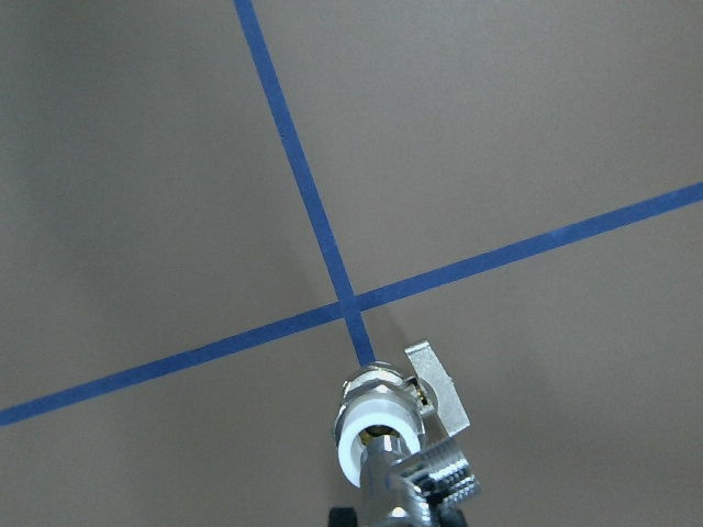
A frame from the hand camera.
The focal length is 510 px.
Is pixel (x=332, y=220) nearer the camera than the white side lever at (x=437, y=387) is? no
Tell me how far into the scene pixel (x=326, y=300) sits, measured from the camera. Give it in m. approx. 0.298 m
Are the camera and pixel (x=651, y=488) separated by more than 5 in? yes
